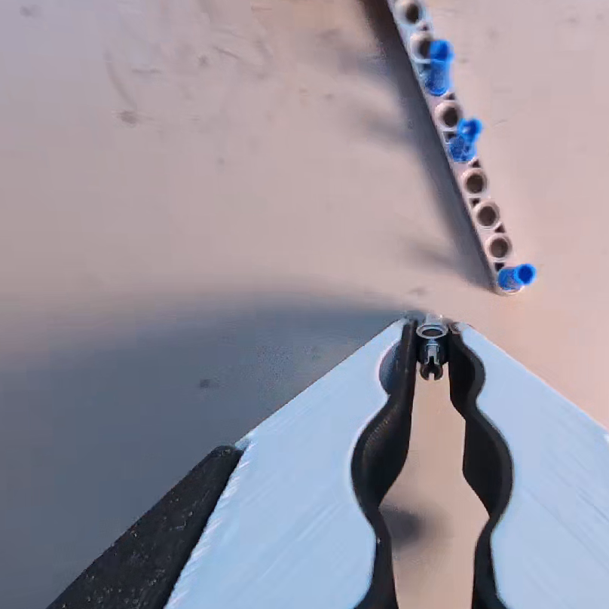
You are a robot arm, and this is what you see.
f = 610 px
The estimated depth of point column 374, row 385 from the camera is 0.110 m.
From the lens, the held beam at column 445, row 111 is about 0.150 m away.
The 3D distance between point column 443, row 106 and the small grey pin at column 431, row 348 comes to 0.058 m.
The distance from the camera to point column 333, row 556 is 0.075 m.
